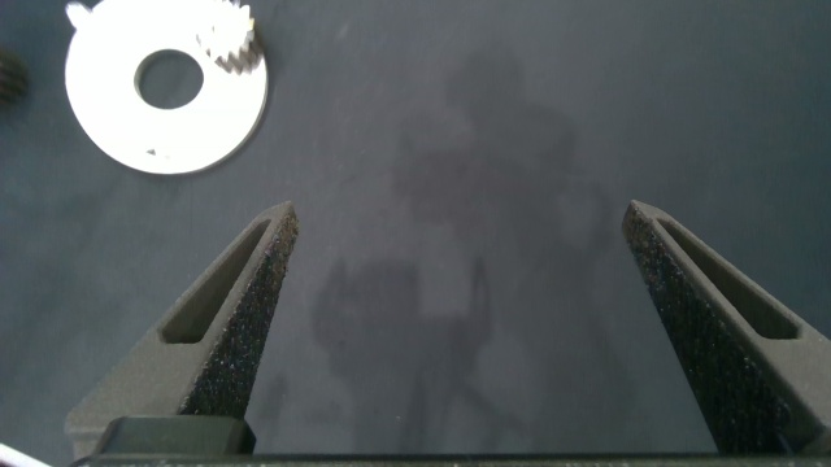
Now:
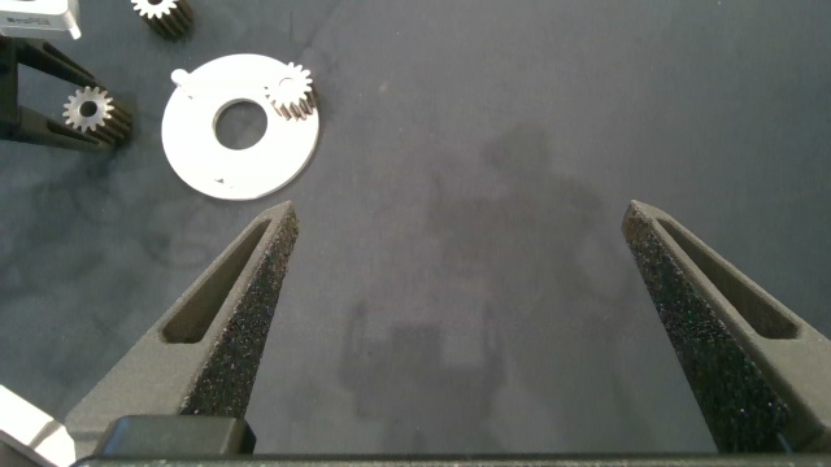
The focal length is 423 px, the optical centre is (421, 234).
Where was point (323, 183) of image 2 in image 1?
[278, 151]
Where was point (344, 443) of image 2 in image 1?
[320, 437]
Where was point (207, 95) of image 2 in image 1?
[122, 45]
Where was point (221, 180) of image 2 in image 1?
[152, 152]
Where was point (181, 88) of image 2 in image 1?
[82, 34]
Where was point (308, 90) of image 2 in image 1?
[250, 37]
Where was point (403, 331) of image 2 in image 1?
[378, 316]
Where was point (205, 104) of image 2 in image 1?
[123, 58]
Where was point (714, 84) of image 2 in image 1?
[718, 27]
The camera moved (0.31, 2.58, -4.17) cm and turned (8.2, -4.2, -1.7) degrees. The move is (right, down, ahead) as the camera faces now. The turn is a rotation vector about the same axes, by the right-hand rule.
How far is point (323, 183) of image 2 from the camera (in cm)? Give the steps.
In image 1: (278, 151)
Lens distortion: small
Corrected for the turn = (278, 151) rotated by (-8.2, 4.2, 1.7) degrees = (316, 210)
Shift in y = 210 − 183 = 27 px
Pixels from centre = 210 − 234 = -24 px
Depth = (focal length × move down − pixels from centre × move ahead) / shift = (423 × 2.58 − (-24) × (-4.17)) / 27 = (1091.34 − 100.08) / 27 = 991.26 / 27 = 36.7 cm
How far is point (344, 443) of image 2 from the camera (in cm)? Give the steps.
In image 1: (320, 437)
Lens distortion: small
Corrected for the turn = (320, 437) rotated by (-8.2, 4.2, 1.7) degrees = (338, 510)
Shift in y = 510 − 443 = 67 px
Pixels from centre = 510 − 234 = 276 px
Depth = (focal length × move down − pixels from centre × move ahead) / shift = (423 × 2.58 − 276 × (-4.17)) / 67 = (1091.34 − (-1150.92)) / 67 = 2242.26 / 67 = 33.5 cm
